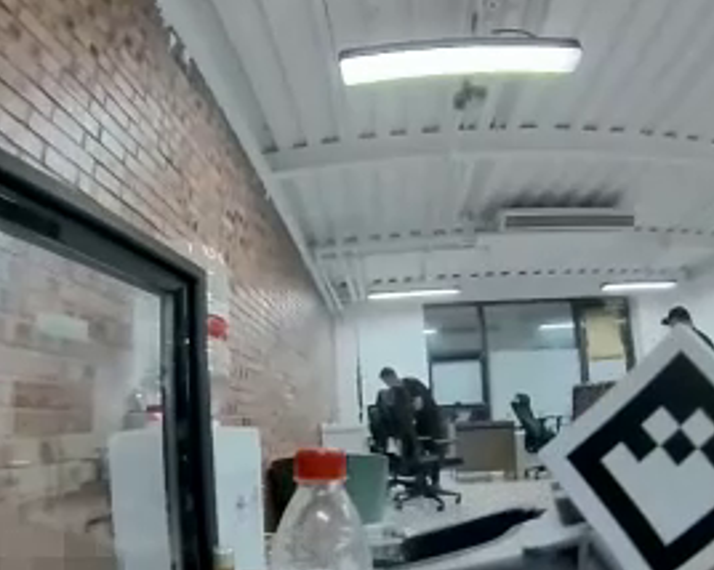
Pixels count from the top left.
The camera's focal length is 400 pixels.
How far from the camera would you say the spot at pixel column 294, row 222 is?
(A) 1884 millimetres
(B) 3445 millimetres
(B)

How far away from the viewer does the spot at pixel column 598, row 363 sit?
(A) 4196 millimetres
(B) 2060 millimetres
(A)

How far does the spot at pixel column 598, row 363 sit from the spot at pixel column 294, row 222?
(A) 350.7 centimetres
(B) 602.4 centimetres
(A)

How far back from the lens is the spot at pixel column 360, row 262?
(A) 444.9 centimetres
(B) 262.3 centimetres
(A)

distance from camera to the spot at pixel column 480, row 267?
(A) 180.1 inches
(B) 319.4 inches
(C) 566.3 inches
(A)

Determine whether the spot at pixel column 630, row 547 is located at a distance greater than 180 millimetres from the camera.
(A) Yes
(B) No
(B)

